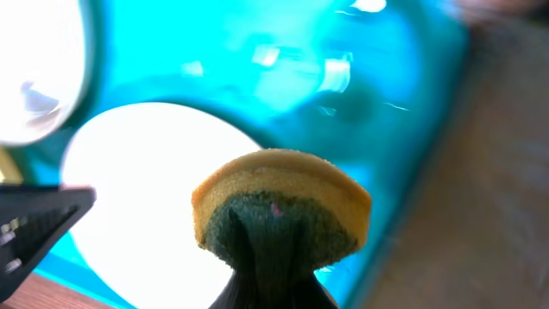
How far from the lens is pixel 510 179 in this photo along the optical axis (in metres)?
0.149

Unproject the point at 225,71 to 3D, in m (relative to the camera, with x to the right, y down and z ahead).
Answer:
(-0.029, -0.050, 0.166)

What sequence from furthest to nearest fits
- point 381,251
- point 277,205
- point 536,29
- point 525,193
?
point 381,251
point 525,193
point 536,29
point 277,205

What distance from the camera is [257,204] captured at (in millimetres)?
73

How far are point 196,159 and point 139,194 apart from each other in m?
0.061

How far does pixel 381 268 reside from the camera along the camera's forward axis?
0.187 meters

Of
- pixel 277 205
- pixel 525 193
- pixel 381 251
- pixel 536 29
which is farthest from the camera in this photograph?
pixel 381 251

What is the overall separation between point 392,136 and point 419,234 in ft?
0.215

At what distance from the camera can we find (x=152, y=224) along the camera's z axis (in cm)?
21.9

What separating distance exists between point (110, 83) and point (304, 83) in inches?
5.18

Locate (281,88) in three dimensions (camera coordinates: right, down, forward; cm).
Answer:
(0.4, -3.8, 16.2)

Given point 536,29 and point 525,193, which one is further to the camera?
point 525,193

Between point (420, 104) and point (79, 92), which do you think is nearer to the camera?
point (420, 104)

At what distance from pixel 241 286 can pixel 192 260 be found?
177 mm

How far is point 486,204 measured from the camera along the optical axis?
0.514 feet

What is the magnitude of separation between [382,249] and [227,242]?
0.465ft

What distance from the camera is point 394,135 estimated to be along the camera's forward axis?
15.6 cm

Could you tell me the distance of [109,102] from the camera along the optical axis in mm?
192

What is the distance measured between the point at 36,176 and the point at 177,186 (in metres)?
0.136

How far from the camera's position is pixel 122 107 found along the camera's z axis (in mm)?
187

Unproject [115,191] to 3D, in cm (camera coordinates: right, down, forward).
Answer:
(-12.3, 2.8, 21.4)

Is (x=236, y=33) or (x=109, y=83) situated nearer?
(x=236, y=33)

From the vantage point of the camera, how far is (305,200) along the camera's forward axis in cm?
7.4
